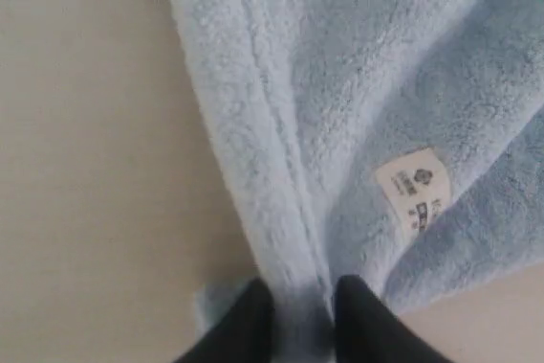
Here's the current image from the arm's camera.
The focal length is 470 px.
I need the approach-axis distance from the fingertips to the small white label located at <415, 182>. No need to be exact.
2 in
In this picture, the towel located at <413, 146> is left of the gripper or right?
right
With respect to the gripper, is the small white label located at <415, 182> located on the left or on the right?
right
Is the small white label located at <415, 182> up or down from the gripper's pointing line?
up
